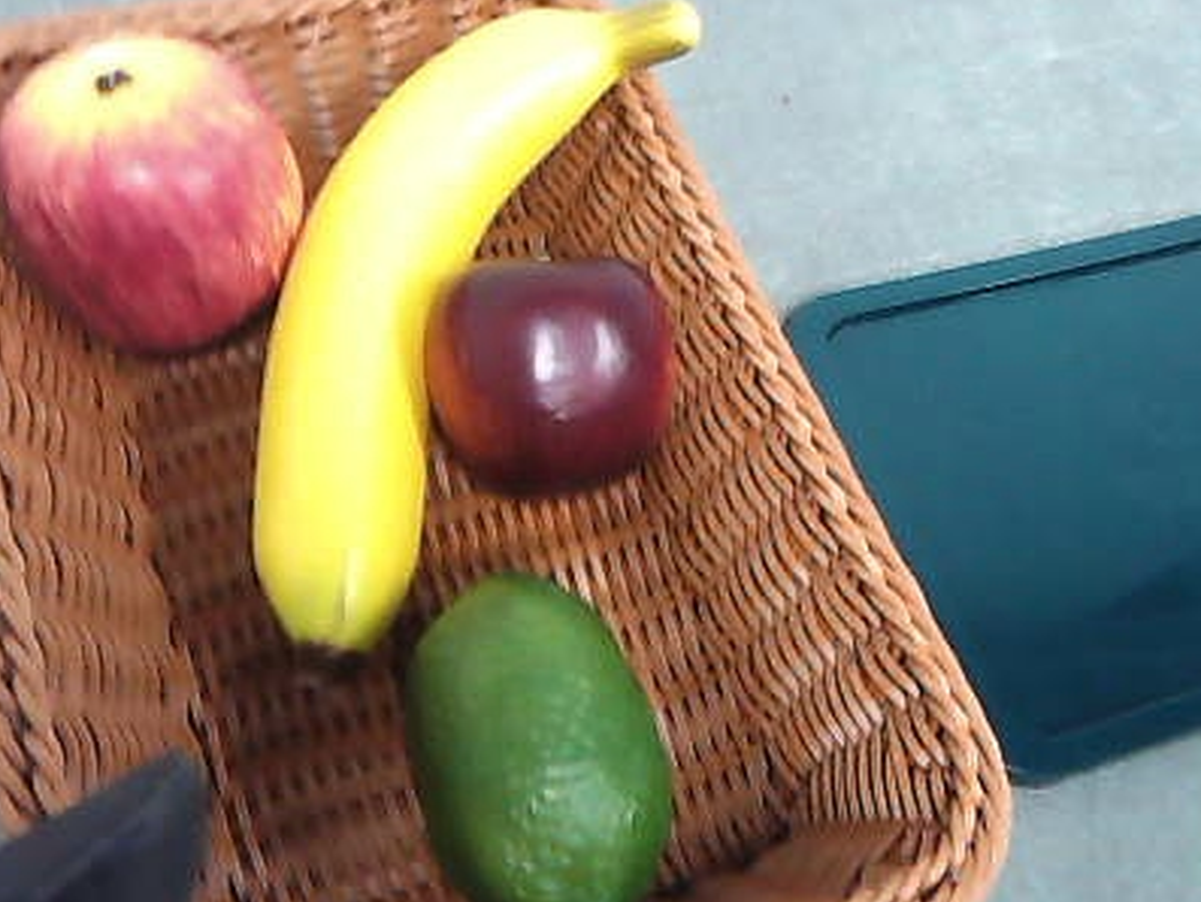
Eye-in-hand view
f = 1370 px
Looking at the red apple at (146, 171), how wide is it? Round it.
7 cm
